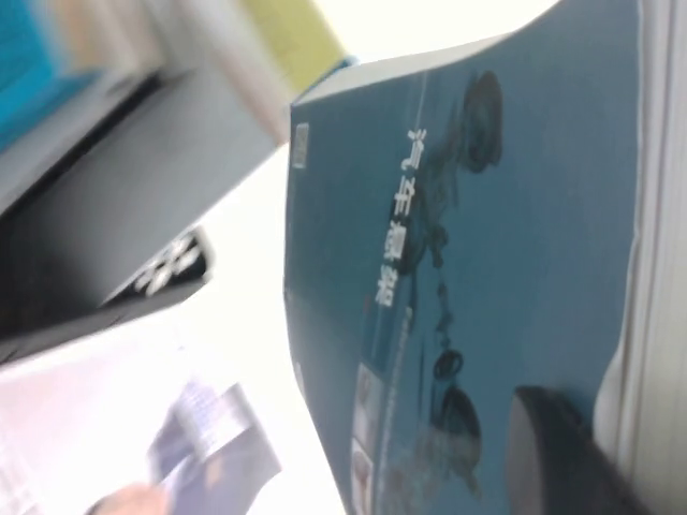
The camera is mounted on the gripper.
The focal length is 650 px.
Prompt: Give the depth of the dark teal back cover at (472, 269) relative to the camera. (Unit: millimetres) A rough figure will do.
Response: 147

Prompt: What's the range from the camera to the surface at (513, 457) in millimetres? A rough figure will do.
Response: 110

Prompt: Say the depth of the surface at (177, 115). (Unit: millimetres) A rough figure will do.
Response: 340

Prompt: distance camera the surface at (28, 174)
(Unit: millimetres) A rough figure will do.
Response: 336

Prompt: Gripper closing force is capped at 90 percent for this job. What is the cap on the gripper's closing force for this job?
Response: The gripper's closing force is capped at 90 percent.

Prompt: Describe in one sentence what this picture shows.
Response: A tilted, close-up view shows a dark teal book with white Chinese characters and pictures of mechanical parts on its cover, with blurry items on a white surface behind it.

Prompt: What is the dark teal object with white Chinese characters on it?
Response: A book

